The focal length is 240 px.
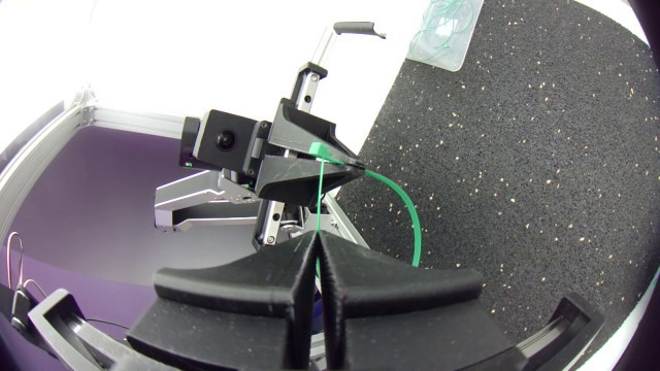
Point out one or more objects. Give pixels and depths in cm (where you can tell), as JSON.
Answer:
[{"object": "bin", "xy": [444, 37], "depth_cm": 32.4}, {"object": "thin strap", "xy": [319, 198]}]

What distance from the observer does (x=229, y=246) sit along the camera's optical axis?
146.9 cm

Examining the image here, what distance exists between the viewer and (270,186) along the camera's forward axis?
0.518ft

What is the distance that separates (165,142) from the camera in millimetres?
1890

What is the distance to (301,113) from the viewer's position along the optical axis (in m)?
0.172

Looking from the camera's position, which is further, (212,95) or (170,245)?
(170,245)

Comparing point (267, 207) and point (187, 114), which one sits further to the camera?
point (187, 114)

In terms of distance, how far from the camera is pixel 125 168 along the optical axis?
1409mm

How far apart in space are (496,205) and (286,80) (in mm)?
702

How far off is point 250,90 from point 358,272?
0.760 m

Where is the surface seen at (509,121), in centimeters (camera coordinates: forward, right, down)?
(23.9, 26.2, -7.3)

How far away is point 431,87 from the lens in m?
0.360

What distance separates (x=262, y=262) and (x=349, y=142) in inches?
20.15

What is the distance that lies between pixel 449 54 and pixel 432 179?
0.723 feet

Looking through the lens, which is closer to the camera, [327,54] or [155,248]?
[327,54]

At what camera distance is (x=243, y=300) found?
0.119ft

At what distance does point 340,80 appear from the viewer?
0.622m

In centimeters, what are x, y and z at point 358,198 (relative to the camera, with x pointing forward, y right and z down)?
(49.1, 8.1, 5.2)
